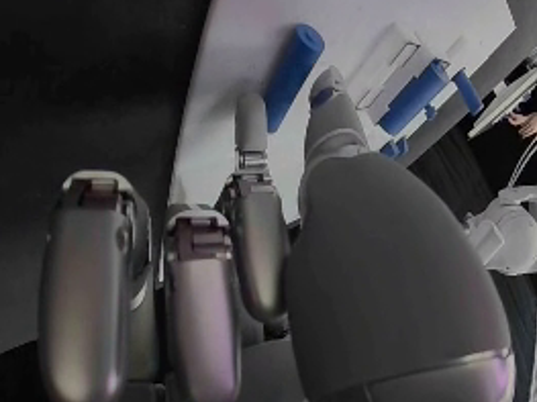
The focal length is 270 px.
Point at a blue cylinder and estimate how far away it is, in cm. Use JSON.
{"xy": [433, 80], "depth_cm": 17.5}
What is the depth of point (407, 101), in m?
0.190
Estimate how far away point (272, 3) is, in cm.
9.5
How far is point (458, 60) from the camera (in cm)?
23.3
